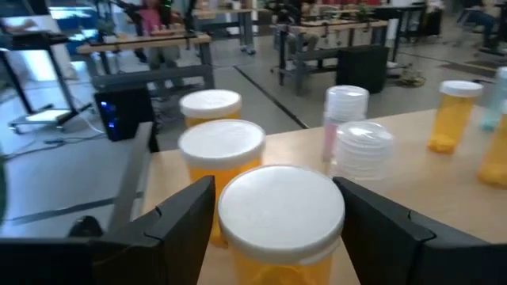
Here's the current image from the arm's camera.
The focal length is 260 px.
Prompt: At what distance from the camera does the orange bottle at (279,226) appear?
[1] 2 inches
[2] 11 inches
[3] 6 inches
[4] 3 inches
Response: [4]

